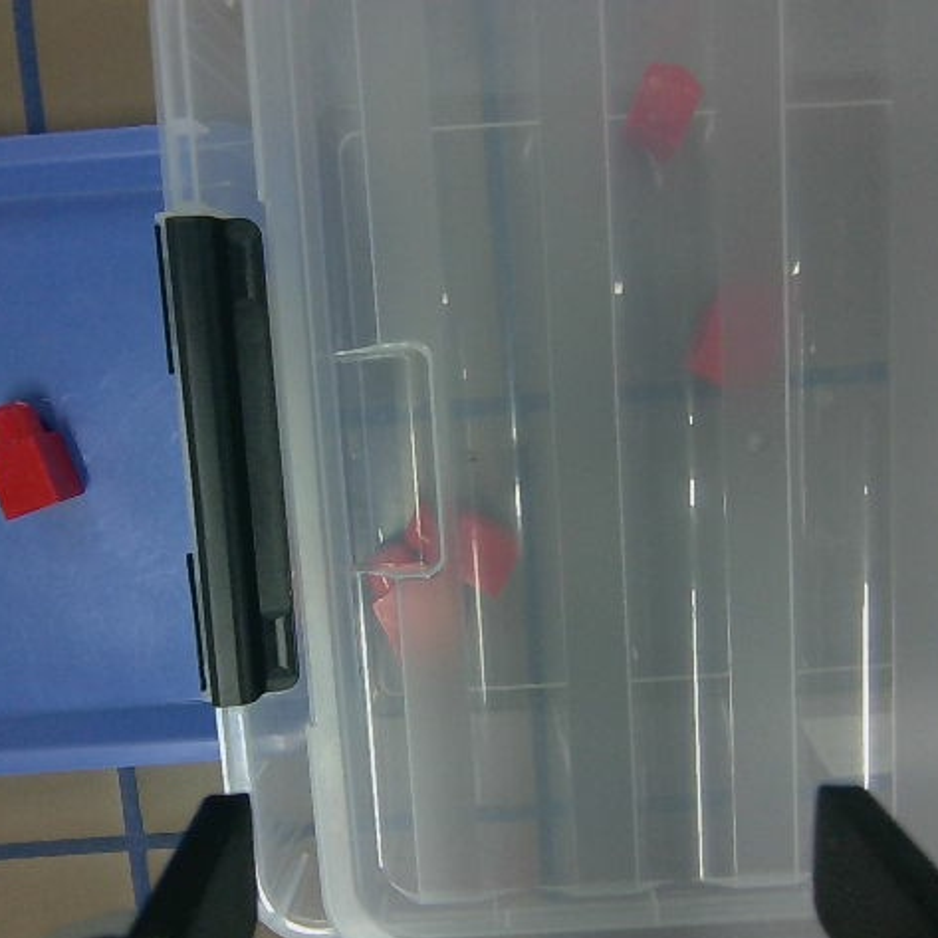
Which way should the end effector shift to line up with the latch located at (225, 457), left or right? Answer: Left.
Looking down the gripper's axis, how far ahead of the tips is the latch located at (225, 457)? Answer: ~16.6 centimeters.
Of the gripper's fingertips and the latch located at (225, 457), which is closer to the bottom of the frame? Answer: The gripper's fingertips.
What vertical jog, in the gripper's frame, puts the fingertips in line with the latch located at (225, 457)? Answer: Up by 4.7 centimeters.
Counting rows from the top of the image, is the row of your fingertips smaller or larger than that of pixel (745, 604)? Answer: Larger.
